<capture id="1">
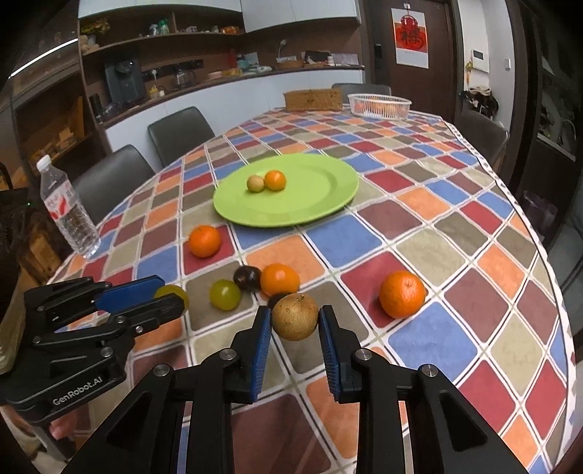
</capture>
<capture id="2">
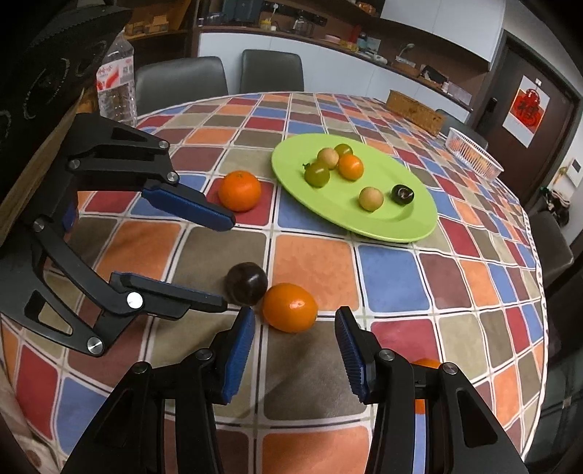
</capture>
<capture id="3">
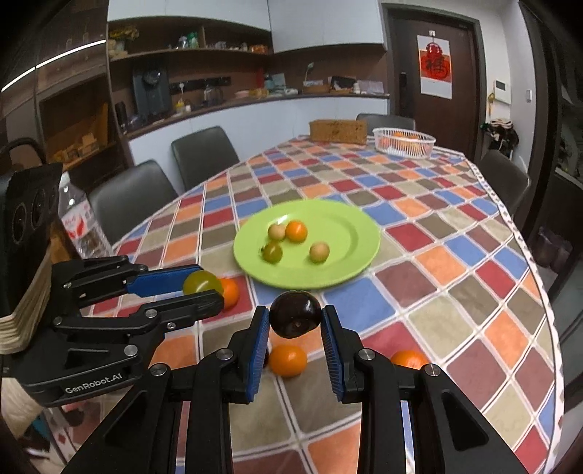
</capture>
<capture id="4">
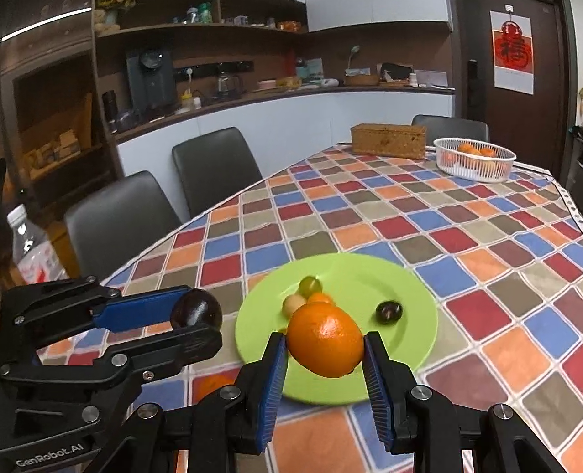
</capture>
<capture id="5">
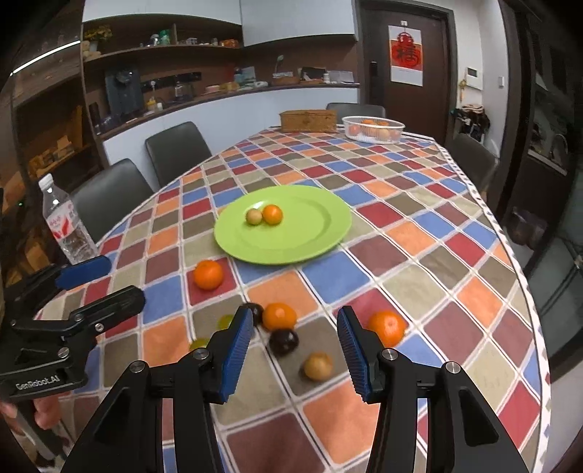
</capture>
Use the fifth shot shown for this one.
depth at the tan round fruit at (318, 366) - 0.18m
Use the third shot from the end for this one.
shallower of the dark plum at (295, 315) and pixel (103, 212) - the dark plum at (295, 315)
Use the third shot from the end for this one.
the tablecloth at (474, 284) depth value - 0.24m
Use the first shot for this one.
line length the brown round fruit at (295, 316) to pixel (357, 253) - 0.14m
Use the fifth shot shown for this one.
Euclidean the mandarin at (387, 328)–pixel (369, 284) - 0.09m
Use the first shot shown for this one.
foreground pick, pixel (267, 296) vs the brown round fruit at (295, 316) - the brown round fruit at (295, 316)
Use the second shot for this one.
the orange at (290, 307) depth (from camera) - 0.13m
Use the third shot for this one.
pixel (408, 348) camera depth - 0.20m
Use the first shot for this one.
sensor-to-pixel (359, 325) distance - 0.18m
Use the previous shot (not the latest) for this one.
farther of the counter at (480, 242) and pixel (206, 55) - pixel (206, 55)
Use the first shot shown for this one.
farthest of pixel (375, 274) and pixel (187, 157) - pixel (187, 157)
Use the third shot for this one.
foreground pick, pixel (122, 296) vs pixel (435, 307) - pixel (435, 307)
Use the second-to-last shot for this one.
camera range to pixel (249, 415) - 0.07m
